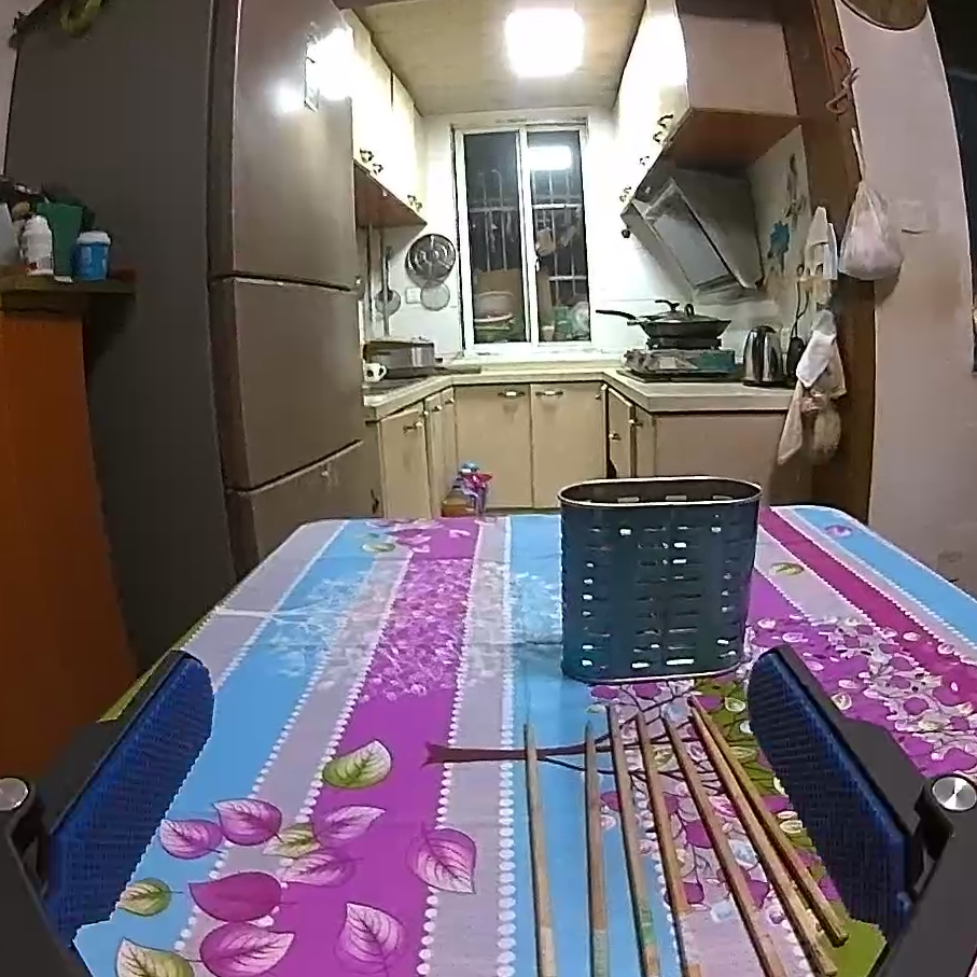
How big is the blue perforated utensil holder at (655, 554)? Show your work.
Physical size ≈ 15.6 cm
Edges: (660, 478), (662, 678)
Size in pixels = √((662 - 660)² + (678 - 478)²) = 200 px
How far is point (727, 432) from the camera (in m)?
1.848
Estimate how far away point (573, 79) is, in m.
3.030
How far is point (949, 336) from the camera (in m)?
1.469
